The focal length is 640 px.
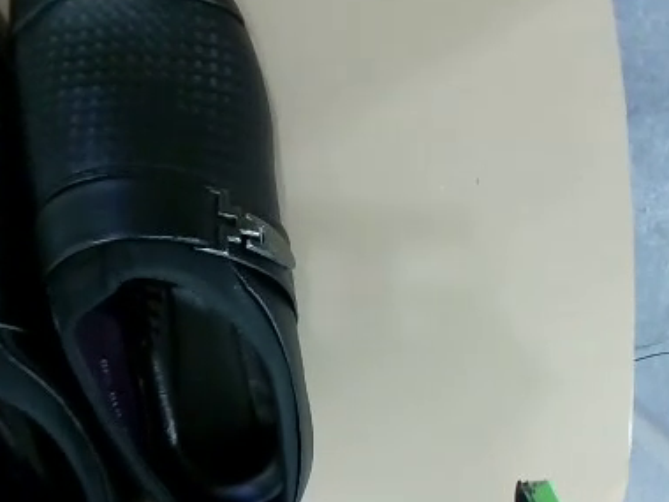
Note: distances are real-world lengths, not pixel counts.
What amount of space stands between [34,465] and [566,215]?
0.25m

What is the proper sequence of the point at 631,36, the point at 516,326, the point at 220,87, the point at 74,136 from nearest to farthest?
the point at 74,136
the point at 220,87
the point at 516,326
the point at 631,36

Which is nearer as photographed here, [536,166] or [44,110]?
[44,110]

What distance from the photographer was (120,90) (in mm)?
196

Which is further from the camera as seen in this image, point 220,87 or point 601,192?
point 601,192

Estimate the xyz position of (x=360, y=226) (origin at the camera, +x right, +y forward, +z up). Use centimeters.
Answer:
(1.1, 27.7, 1.1)

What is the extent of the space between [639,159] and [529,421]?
42.55 inches

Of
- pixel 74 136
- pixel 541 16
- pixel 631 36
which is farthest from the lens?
pixel 631 36

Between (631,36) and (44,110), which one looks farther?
(631,36)

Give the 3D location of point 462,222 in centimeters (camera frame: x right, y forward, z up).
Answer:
(5.7, 28.2, 1.3)

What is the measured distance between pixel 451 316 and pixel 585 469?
12.9 cm

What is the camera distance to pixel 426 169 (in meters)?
0.27

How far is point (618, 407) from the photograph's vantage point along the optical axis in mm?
317

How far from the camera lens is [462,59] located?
26.4cm

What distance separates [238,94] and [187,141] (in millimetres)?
31

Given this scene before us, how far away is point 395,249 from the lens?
28.1 centimetres

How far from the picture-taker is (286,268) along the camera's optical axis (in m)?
0.22

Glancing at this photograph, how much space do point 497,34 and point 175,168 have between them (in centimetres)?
15.5

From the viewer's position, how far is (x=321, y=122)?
0.27 metres

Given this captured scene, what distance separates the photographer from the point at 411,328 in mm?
291

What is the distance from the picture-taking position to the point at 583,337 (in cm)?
30.3

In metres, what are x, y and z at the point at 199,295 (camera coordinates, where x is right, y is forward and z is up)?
(-0.038, 0.179, -0.012)

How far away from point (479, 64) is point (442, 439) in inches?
7.12
